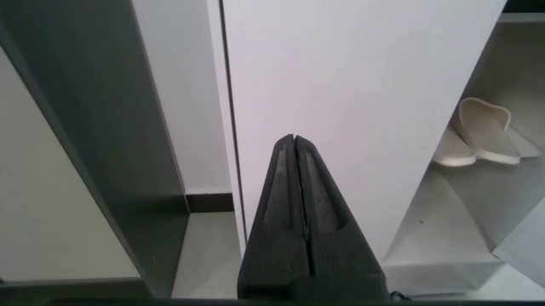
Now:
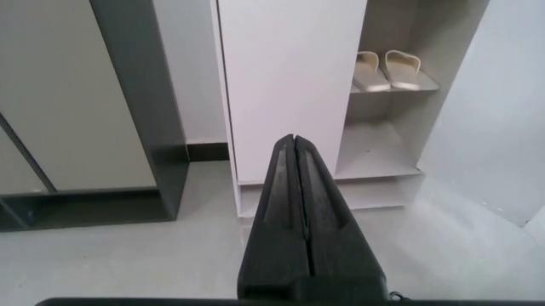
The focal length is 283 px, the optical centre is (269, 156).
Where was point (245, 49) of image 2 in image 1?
[269, 121]
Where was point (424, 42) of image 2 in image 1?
[517, 87]
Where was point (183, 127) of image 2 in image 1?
[181, 175]
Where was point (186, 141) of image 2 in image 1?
[185, 191]
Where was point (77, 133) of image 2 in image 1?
[20, 220]
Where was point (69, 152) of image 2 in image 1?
[12, 241]
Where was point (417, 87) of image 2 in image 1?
[516, 159]
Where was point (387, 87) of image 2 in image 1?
[472, 160]
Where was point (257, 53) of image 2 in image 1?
[288, 127]
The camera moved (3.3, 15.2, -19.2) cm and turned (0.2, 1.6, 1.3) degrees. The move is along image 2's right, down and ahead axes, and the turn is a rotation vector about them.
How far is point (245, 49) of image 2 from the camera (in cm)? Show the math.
Match in image 1: (269, 121)
Lens distortion: small
With the camera's turn undone = (269, 121) rotated by (-0.2, -1.6, -1.3) degrees = (260, 122)
Shift in y = 122 - 49 = 73 px
Pixels from centre = 122 - 156 = -34 px
Depth = (focal length * move down - pixels from centre * move ahead) / shift = (283 * 15.2 - (-34) * (-19.2)) / 73 = (4301.6 - 652.8) / 73 = 3648.8 / 73 = 50.0 cm
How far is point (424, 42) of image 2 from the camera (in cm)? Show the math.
Match in image 1: (517, 87)
Lens distortion: small
With the camera's turn undone = (517, 87) rotated by (-0.2, -1.6, -1.3) degrees = (502, 84)
Shift in x = 502 - 424 = 78 px
Pixels from centre = 502 - 269 = 233 px
Depth = (focal length * move right - pixels from centre * move ahead) / shift = (283 * 3.3 - 233 * (-19.2)) / 78 = (933.9 - (-4473.6)) / 78 = 5407.5 / 78 = 69.3 cm
